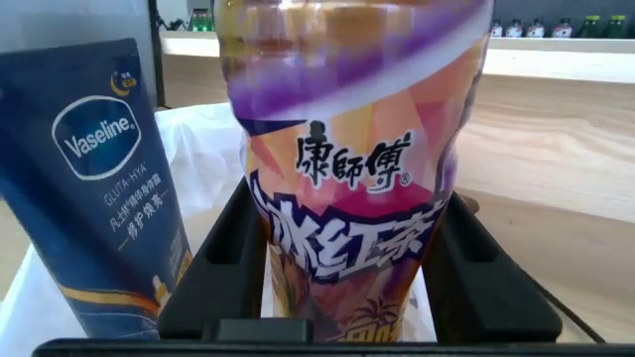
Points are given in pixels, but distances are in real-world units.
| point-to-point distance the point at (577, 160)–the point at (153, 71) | 47.8 cm |
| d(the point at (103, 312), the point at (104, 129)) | 7.8 cm |
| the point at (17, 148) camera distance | 10.3 cm |
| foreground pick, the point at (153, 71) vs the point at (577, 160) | the point at (577, 160) |
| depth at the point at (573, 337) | 24.5 cm |
